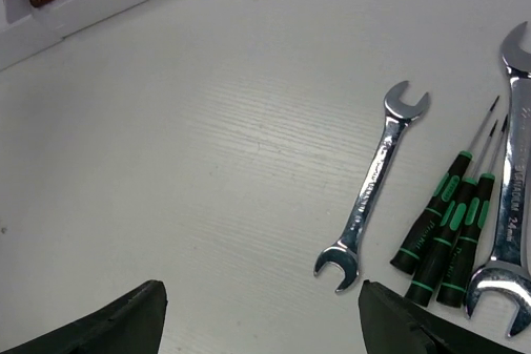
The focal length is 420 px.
Which way is the small open-end wrench at x=369, y=187, left or right of the gripper jaws?
right

Which way is the larger wrench at x=516, y=182, left or right of the gripper jaws?
right

